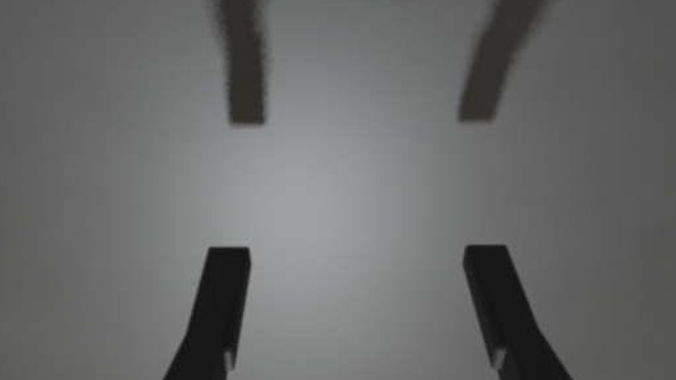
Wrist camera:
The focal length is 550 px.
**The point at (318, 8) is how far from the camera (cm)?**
13.4

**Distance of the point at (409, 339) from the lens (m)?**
0.196

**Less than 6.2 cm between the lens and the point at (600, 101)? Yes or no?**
No.

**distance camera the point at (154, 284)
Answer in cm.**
18.0

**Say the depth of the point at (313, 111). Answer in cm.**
14.8

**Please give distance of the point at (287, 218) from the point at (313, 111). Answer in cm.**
3.7

